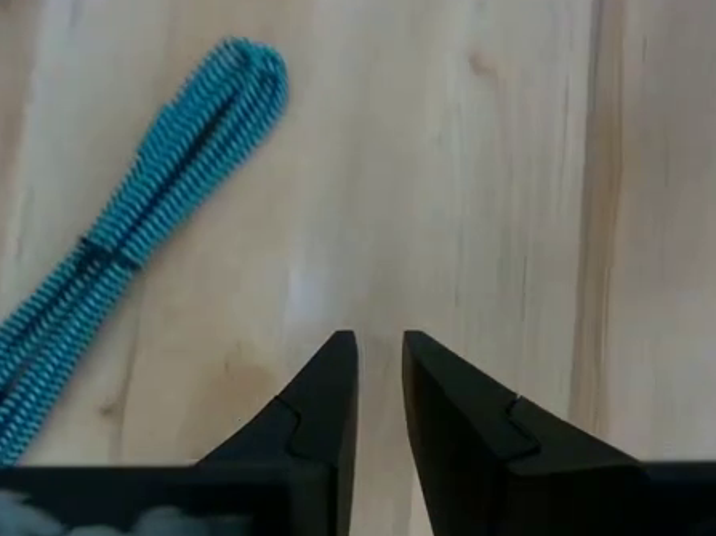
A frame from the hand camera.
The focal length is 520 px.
The range from the camera to the spot at (313,140) is 6.4 inches.
The range from the camera to the spot at (252,389) is 6.2 inches.
The spot at (679,380) sits 6.2 inches from the camera.
The 3D distance between the spot at (572,71) and the spot at (333,296) comes to 4.0 inches.
The range from the camera to the spot at (221,32) is 6.5 inches.
